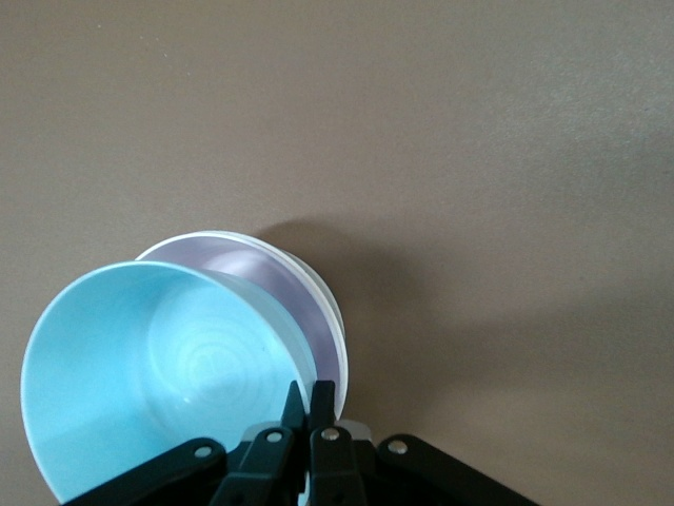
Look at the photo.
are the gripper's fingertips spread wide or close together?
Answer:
close together, nearly shut
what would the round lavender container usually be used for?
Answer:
it'd usually be used to hold food or drink.
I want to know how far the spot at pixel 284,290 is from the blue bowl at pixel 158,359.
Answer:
They're about 6.5 centimetres apart.
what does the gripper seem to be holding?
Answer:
it seems to be holding a light blue cup or bowl by its rim.
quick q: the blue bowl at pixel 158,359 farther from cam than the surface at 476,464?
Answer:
Nope
